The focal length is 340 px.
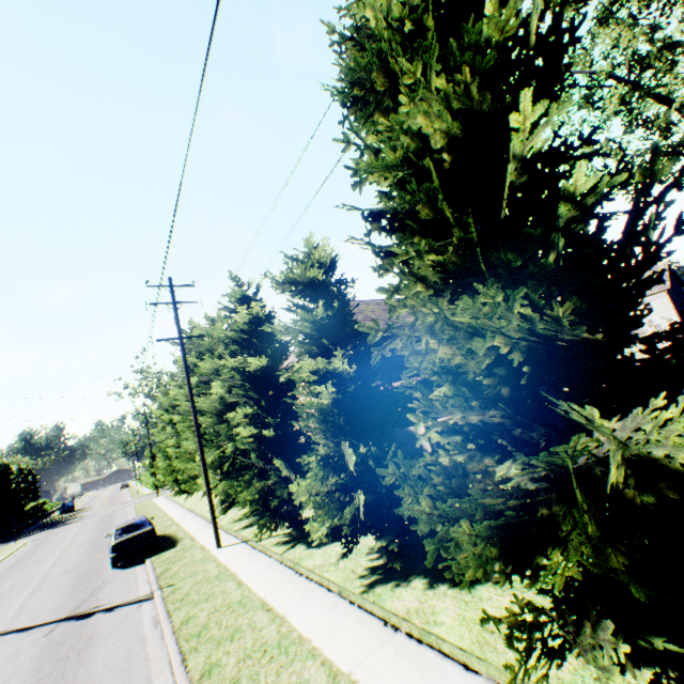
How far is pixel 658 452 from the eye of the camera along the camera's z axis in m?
3.05

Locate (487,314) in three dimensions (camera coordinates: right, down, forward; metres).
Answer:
(1.80, -0.34, 4.23)

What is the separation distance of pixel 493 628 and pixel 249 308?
12970mm

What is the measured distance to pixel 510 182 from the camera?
493 cm

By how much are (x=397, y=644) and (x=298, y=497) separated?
364 centimetres

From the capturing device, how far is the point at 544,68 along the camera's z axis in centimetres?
506

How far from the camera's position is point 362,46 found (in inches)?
228

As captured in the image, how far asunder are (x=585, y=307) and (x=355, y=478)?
6.49 meters

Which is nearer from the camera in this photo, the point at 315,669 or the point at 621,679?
the point at 621,679

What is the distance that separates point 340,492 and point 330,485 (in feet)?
2.71

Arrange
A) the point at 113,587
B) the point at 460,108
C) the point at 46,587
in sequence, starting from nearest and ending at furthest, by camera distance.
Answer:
the point at 460,108, the point at 113,587, the point at 46,587

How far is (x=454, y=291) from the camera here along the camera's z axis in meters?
5.26

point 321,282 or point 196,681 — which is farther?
point 321,282

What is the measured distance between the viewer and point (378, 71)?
17.3 ft

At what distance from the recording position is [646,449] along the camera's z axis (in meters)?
3.13

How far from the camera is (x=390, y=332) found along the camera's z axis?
6086 millimetres

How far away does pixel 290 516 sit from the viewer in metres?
12.4

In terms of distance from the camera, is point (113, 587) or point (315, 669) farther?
point (113, 587)

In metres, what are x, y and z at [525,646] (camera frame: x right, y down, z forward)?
(1.98, 3.29, 3.70)

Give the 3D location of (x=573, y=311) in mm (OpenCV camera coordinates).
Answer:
(2770, -365, 4094)

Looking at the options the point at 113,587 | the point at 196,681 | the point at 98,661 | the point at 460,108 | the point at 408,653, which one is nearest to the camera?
the point at 460,108

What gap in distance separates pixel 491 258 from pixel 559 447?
2.20 metres

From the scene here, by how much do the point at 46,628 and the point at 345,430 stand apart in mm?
11556
